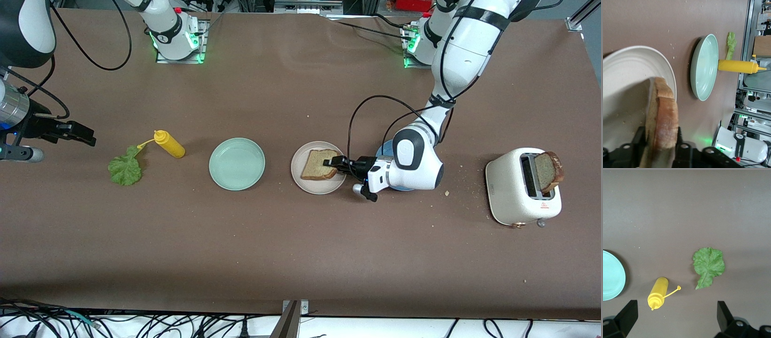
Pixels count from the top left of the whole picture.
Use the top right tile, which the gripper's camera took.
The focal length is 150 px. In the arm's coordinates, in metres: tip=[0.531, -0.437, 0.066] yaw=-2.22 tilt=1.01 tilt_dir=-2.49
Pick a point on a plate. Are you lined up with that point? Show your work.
Plate: at (612, 85)
Where the gripper would land, going straight down: (617, 116)
Error right in the picture ≈ -0.003 m
Error up in the picture ≈ 0.047 m
Picture right, in the arm's axes = (cos(yaw), sin(yaw)) = (cos(-2.22), sin(-2.22)) = (-0.605, -0.797)
Picture up, in the arm's axes = (-sin(yaw), cos(yaw)) = (0.797, -0.605)
Move = error right × picture right + error up × picture up = -0.003 × (-0.605, -0.797) + 0.047 × (0.797, -0.605) = (0.039, -0.026) m
New position = tip + move = (0.531, -0.437) + (0.039, -0.026) = (0.570, -0.463) m
Length of the move = √(0.039² + (-0.026)²) = 0.047 m
Lined up (within 0.02 m)? 0.047 ≥ 0.02, so no
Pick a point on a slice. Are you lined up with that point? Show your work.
Slice: at (661, 116)
Where the gripper would land, going straight down: (617, 116)
Error right in the picture ≈ -0.013 m (measured in the arm's xy plane; from this camera angle, the point appears right of the landing spot)
Error up in the picture ≈ 0.035 m
Picture right, in the arm's axes = (cos(yaw), sin(yaw)) = (cos(-2.22), sin(-2.22)) = (-0.605, -0.797)
Picture up, in the arm's axes = (-sin(yaw), cos(yaw)) = (0.797, -0.605)
Move = error right × picture right + error up × picture up = -0.013 × (-0.605, -0.797) + 0.035 × (0.797, -0.605) = (0.036, -0.011) m
New position = tip + move = (0.531, -0.437) + (0.036, -0.011) = (0.567, -0.448) m
Length of the move = √(0.036² + (-0.011)²) = 0.038 m
Lined up (within 0.02 m)? 0.038 ≥ 0.02, so no
